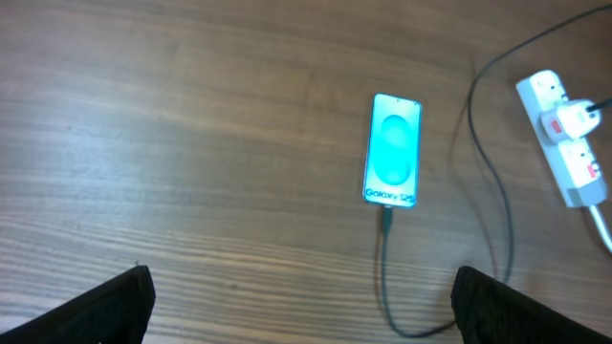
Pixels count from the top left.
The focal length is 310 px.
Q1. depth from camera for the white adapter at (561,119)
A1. Roughly 416 mm from the viewpoint.

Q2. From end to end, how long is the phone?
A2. 144 mm, roughly.

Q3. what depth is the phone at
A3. Estimated at 398 mm.

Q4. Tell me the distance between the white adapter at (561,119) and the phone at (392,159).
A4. It comes to 243 mm.

